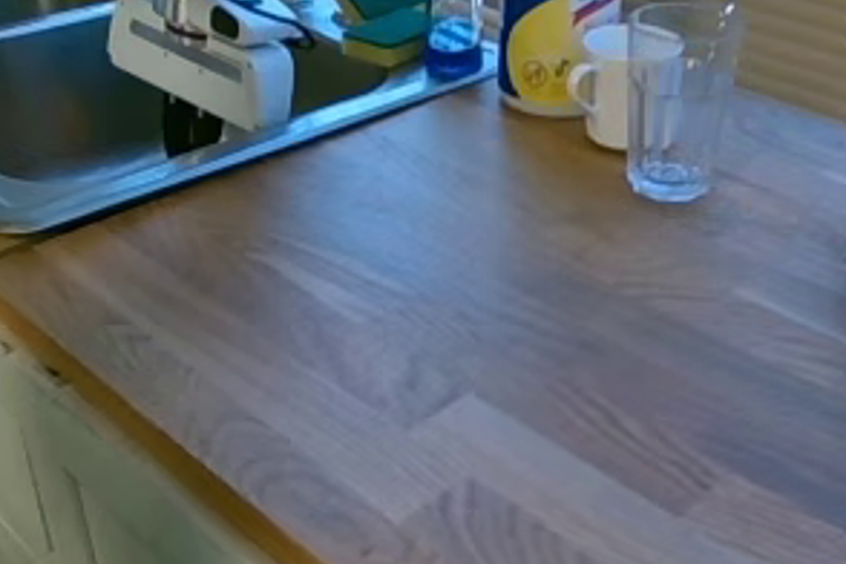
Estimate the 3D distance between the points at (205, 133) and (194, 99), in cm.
3.9
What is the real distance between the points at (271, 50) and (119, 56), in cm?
18.2
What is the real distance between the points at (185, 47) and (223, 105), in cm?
6.4
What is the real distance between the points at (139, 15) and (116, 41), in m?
0.042
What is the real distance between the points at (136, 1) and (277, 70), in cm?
16.1
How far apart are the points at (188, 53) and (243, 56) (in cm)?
8.1
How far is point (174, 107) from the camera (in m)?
1.048
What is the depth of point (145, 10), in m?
1.020
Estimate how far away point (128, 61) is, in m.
1.056
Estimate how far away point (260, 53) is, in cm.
96.0
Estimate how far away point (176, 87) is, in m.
1.027
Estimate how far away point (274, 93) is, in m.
0.977
